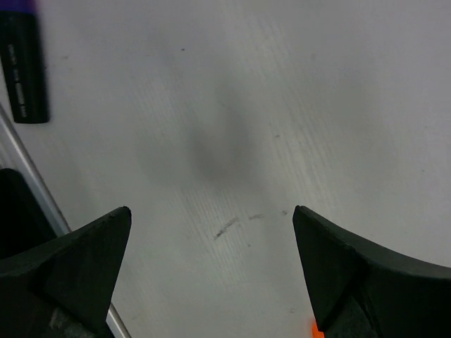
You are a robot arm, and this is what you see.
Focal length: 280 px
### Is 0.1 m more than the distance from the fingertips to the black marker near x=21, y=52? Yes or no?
no

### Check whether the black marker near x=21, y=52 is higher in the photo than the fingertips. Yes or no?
yes

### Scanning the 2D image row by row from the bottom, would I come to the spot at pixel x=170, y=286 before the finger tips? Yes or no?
yes

